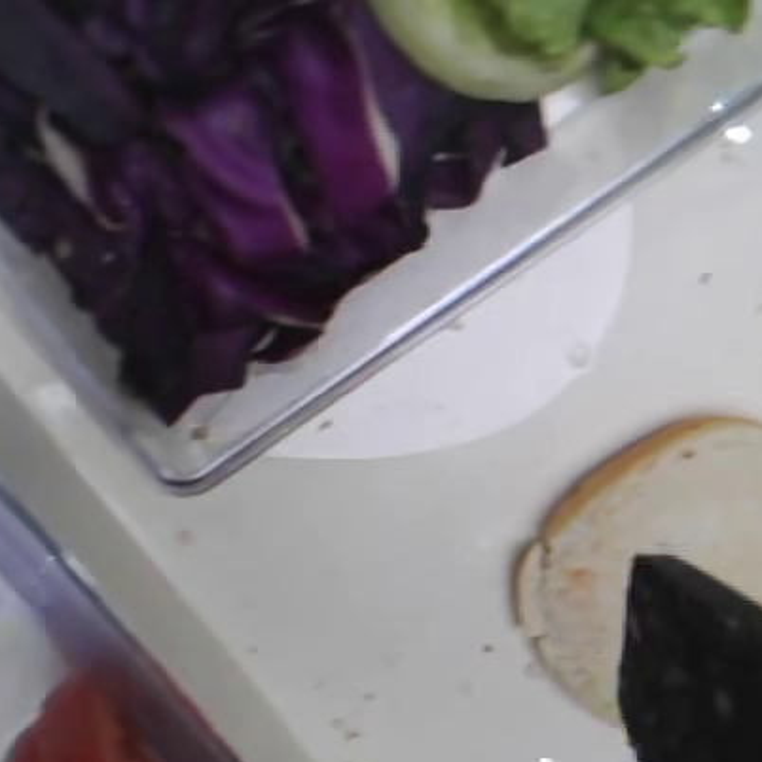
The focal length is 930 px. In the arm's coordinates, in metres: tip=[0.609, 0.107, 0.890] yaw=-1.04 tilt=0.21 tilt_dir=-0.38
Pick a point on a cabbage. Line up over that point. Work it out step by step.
Cabbage: pixel (192, 181)
Spot straight below the gripper: (218, 429)
Gap right in the picture ≈ -0.007 m
Gap up in the picture ≈ 0.056 m
Picture right, in the arm's axes = (cos(yaw), sin(yaw)) = (cos(-1.04), sin(-1.04)) = (0.506, -0.862)
Picture up, in the arm's axes = (-sin(yaw), cos(yaw)) = (0.862, 0.506)
Move = gap right × picture right + gap up × picture up = -0.007 × (0.506, -0.862) + 0.056 × (0.862, 0.506) = (0.045, 0.034) m
Goal = tip + move = (0.609, 0.107) + (0.045, 0.034) = (0.654, 0.141) m
Distance to move = √(0.045² + 0.034²) = 0.056 m
Lined up before moving (within 0.02 m)? 0.056 ≥ 0.02, so no
